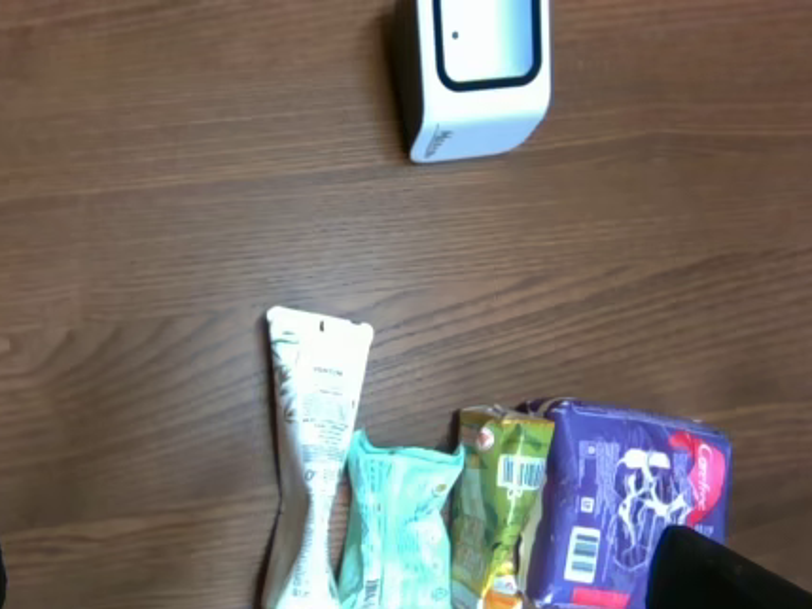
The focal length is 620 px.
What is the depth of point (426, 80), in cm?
38.2
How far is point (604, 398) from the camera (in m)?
0.450
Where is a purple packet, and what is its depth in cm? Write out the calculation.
Location: (638, 464)
Endpoints: (544, 503), (725, 517)
Size in the image = sqrt((725 - 544)**2 + (517 - 503)**2) = 182 px
Physical size ~ 12.0 cm
Distance = focal length * physical size / size in the image = 620 * 12.0 / 182 = 40.9 cm
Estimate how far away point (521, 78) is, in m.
0.392
